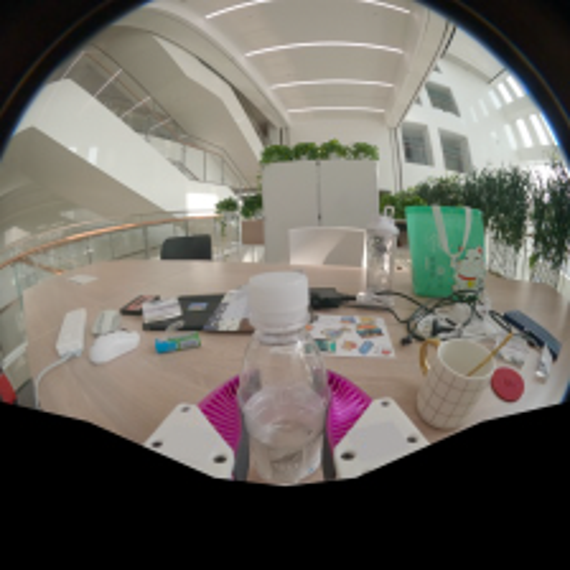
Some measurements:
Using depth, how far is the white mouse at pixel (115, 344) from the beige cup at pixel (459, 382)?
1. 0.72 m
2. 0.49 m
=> 2
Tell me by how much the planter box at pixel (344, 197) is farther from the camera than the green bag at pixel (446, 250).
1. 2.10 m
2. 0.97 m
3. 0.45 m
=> 1
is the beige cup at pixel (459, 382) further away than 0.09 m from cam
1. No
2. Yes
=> 2
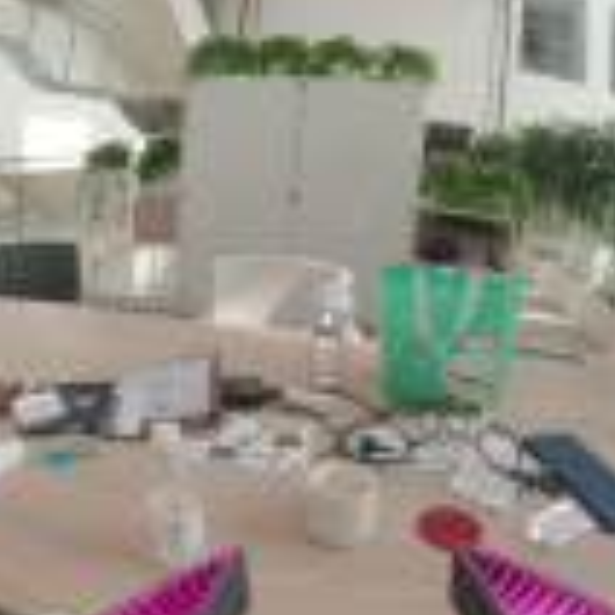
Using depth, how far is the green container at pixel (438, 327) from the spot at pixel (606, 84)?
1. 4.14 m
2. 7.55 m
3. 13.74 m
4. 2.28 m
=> 2
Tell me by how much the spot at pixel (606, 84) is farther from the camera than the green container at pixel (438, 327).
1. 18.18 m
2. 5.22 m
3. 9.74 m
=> 2
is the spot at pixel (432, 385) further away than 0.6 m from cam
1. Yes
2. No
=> 1
